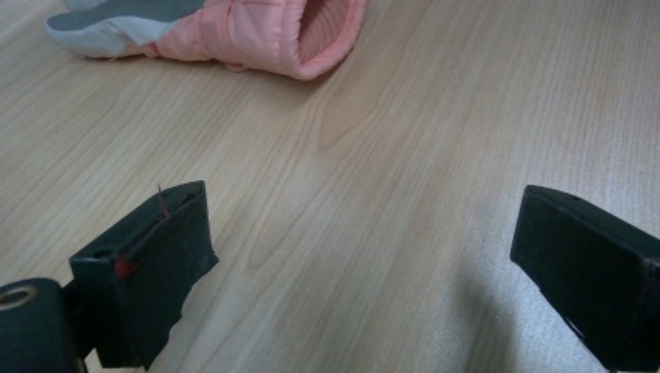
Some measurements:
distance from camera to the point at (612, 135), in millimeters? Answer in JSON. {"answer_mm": 132}
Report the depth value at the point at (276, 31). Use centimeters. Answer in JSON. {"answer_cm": 14.4}
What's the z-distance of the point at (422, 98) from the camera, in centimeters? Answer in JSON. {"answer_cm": 15.6}
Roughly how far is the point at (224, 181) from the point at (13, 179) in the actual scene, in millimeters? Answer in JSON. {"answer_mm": 119}
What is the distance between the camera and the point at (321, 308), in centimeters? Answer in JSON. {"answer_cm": 11.6}
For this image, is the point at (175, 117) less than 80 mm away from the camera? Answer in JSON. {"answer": false}
